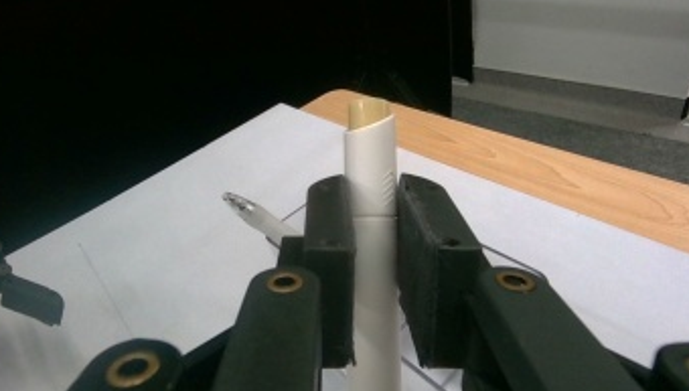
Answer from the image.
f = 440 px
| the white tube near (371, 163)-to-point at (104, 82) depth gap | 27.3 in. |
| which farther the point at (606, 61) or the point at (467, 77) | The point at (467, 77). |
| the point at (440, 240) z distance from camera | 3.0 in. |
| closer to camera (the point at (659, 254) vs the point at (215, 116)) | The point at (659, 254). |
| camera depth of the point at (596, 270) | 11.5 in. |
